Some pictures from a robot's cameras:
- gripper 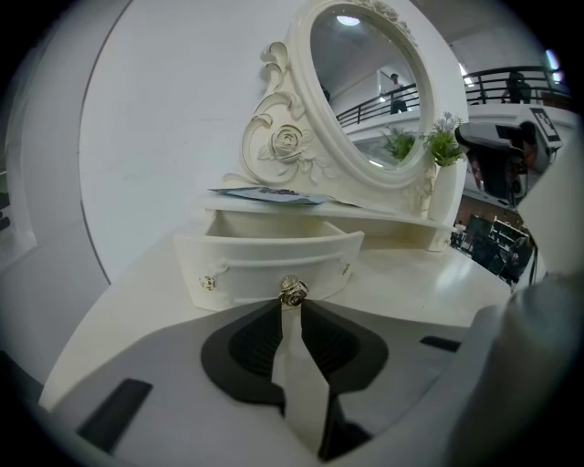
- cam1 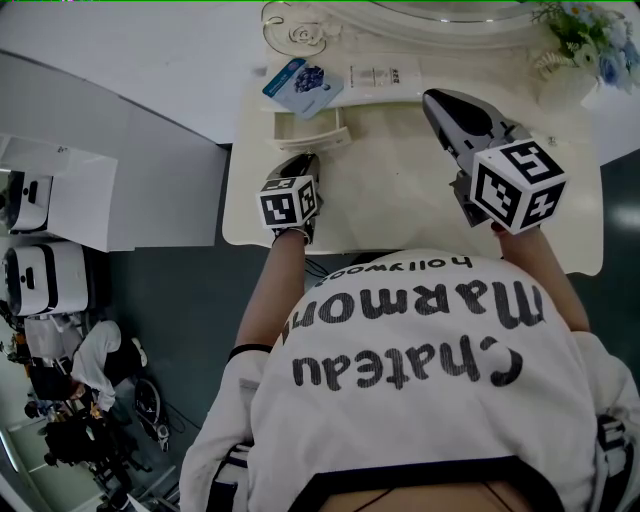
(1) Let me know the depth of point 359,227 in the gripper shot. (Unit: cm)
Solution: 32.7
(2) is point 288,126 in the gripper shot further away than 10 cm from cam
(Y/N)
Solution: Y
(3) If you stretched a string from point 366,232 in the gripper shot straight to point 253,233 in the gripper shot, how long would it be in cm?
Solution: 29.6
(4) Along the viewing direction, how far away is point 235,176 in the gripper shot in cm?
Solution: 24.1
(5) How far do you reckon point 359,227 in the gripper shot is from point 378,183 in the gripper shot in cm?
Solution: 12.3
